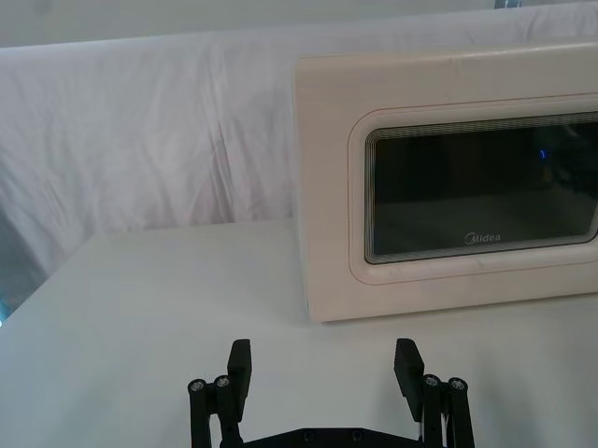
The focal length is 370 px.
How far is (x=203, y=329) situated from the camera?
0.40m

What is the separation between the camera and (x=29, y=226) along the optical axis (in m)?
0.69

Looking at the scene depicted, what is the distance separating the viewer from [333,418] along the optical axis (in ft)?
0.94

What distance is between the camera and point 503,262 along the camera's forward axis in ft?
1.15

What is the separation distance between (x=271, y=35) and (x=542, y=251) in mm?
495

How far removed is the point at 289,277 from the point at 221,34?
41.1cm

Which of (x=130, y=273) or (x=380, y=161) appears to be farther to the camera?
(x=130, y=273)

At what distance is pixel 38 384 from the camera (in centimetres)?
33.9

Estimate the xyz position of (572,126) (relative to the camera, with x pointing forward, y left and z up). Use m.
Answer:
(0.304, -0.224, 0.082)

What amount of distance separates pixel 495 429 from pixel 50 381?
1.251ft

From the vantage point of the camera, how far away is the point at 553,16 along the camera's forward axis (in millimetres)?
600

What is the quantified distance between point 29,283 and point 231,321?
22.71 inches

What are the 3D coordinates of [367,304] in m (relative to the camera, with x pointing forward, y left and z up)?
(0.358, -0.064, -0.078)

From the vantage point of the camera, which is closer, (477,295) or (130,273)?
(477,295)

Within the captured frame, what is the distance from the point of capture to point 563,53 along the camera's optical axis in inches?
10.84

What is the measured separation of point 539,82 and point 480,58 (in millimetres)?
54

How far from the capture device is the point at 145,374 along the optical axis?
342mm

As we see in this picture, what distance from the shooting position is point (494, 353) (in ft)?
1.08

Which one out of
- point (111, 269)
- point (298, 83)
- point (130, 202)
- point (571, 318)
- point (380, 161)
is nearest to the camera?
point (298, 83)

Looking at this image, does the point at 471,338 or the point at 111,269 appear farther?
the point at 111,269

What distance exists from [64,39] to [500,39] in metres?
0.86

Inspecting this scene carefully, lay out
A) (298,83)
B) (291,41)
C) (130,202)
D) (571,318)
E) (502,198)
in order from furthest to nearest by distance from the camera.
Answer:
(130,202), (291,41), (571,318), (502,198), (298,83)

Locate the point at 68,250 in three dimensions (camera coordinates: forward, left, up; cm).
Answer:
(71.1, 45.1, -5.1)
